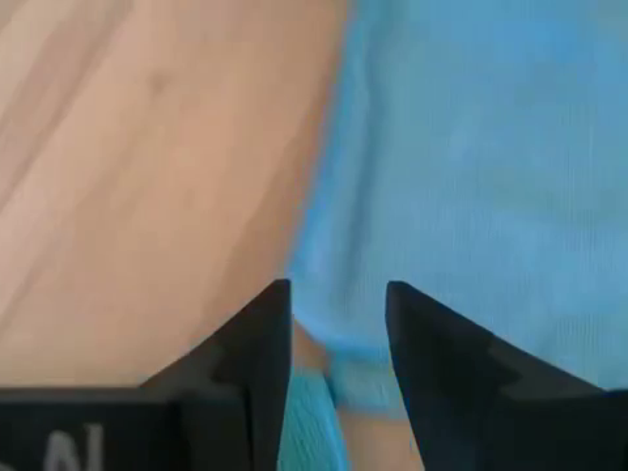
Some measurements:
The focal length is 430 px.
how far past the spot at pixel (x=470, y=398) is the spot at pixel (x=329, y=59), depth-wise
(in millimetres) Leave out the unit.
115

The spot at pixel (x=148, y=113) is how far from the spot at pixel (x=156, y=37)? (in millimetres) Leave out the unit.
36

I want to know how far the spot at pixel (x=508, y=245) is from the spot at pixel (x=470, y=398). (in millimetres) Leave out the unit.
113

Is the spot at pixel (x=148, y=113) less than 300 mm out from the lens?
yes

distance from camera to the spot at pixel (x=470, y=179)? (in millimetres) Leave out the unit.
169

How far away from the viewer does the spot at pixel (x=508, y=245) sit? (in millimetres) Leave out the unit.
163

